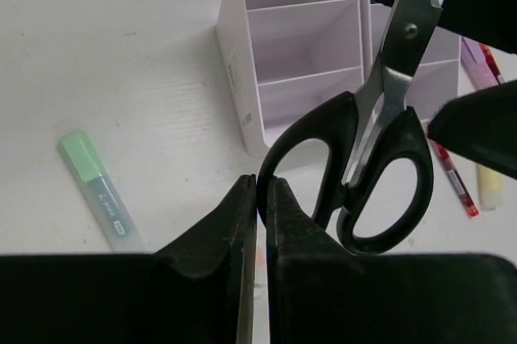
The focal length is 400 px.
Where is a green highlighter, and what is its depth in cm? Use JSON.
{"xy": [76, 147], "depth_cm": 33.3}
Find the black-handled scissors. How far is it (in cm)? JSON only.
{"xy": [340, 122], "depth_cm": 13.4}
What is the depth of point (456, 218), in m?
0.44
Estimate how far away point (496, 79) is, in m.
0.48
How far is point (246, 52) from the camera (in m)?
0.31
